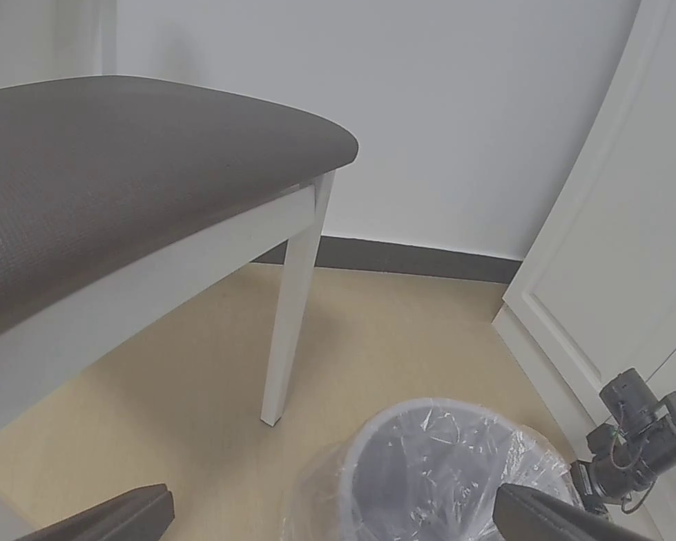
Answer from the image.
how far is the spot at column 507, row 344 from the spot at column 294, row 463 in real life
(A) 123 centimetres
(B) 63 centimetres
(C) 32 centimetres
B
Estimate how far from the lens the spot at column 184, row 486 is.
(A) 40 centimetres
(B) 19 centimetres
A
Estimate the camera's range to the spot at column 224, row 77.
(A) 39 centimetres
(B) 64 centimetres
B
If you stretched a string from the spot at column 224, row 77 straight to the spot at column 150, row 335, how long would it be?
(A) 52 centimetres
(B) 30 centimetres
A
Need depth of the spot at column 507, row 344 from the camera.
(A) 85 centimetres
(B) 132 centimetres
A
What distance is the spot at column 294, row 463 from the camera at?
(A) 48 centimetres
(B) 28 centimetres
A
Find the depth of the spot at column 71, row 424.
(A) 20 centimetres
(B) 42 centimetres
B
